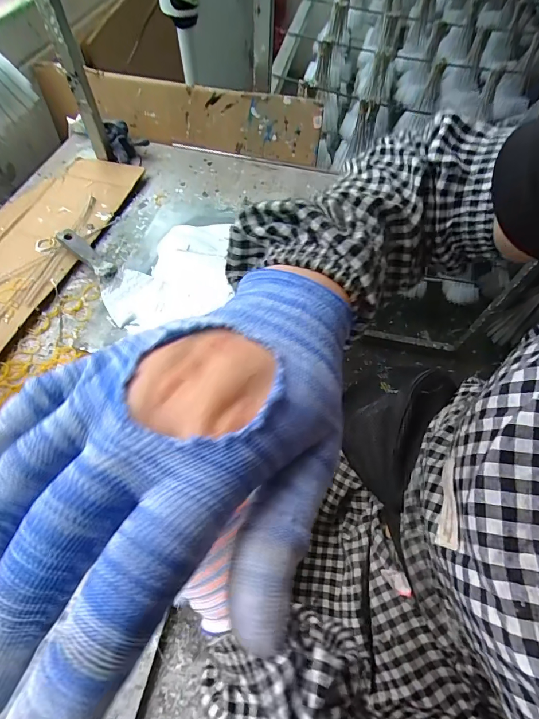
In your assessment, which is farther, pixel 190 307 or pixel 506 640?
pixel 190 307

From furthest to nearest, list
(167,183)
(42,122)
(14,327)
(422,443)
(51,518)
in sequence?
1. (42,122)
2. (167,183)
3. (14,327)
4. (422,443)
5. (51,518)

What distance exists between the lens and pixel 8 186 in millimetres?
709

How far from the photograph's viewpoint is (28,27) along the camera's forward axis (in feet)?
2.24

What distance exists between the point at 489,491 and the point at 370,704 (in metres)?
0.35

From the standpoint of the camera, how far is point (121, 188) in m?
0.64

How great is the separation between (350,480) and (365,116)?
774 millimetres

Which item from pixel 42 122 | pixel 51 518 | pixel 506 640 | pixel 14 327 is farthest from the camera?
pixel 42 122

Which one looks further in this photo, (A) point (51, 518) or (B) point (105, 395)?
(B) point (105, 395)

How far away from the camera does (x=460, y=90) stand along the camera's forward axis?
1046mm

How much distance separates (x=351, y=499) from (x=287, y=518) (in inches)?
16.52

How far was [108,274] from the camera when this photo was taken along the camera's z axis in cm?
54.2

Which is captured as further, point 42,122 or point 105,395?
point 42,122

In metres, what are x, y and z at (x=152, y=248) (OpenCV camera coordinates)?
(-0.189, -0.180, 0.589)

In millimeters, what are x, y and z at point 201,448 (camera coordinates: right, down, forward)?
(-20, 27, 109)

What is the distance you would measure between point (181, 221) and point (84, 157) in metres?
0.26

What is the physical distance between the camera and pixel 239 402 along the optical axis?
0.392 feet

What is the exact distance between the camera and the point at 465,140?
261 millimetres

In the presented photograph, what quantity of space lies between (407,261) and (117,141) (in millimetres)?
649

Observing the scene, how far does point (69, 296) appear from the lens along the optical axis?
0.54m

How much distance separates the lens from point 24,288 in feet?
1.75

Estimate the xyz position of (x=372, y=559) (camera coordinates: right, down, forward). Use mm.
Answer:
(124, 240, 436)

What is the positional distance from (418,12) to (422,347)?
97.6 centimetres
